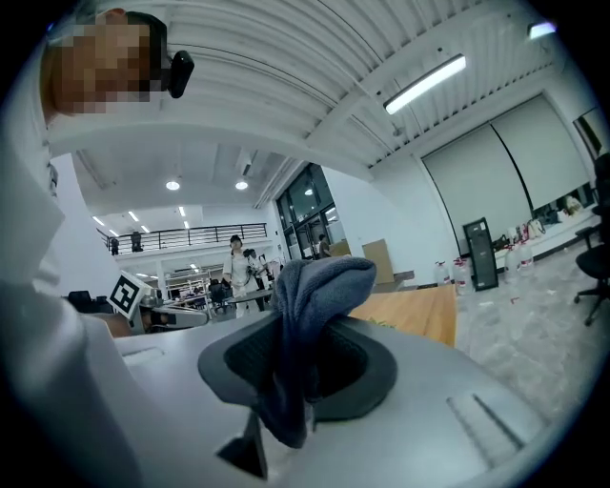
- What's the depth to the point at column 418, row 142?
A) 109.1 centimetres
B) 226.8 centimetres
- B
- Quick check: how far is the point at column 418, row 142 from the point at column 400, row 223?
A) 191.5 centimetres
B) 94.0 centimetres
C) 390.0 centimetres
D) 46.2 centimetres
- A
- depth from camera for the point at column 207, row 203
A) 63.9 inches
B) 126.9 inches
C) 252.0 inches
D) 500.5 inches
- C
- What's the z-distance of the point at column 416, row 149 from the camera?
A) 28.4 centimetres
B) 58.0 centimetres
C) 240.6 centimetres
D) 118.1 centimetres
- C
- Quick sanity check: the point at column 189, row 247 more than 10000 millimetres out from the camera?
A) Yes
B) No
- B
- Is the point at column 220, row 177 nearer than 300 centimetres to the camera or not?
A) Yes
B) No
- B
